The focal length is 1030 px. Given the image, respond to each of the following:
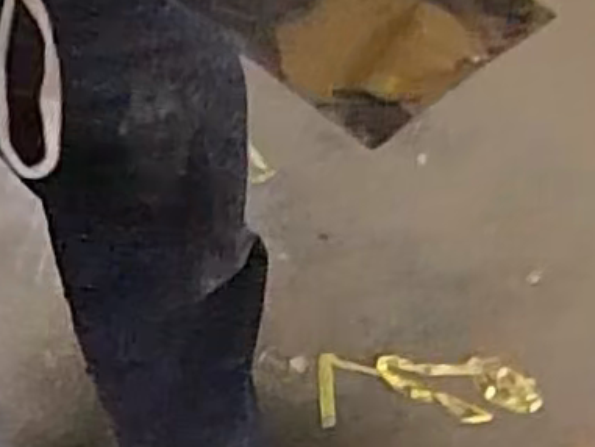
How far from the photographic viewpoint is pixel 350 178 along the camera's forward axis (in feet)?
4.593

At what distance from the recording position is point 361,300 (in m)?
1.271

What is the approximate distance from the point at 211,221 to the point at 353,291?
0.541 meters

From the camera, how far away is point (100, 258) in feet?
2.605

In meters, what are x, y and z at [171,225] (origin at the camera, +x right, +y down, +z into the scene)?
(-0.095, 0.002, 0.769)

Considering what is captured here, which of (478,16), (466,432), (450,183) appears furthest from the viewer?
(450,183)

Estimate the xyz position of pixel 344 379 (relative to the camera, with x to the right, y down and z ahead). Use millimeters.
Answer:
(53, 179, 1187)

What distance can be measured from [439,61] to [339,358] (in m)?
0.904

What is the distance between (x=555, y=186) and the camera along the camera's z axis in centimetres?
137.5

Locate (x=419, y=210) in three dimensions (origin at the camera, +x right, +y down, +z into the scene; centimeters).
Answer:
(15.9, -1.7, 136.3)

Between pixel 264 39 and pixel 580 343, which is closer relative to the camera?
pixel 264 39

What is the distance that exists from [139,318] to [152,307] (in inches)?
0.59

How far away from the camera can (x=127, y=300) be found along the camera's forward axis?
0.808 metres

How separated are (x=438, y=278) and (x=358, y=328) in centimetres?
13.1

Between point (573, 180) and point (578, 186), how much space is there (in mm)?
14

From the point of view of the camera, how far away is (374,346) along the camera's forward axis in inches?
47.99

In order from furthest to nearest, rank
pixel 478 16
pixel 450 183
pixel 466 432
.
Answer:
pixel 450 183, pixel 466 432, pixel 478 16

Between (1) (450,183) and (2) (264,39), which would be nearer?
(2) (264,39)

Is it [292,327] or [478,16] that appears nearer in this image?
[478,16]

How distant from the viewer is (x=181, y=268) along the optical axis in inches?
30.98

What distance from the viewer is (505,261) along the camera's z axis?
51.63 inches

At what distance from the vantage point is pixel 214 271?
2.573ft

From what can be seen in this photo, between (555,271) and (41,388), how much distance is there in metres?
0.640
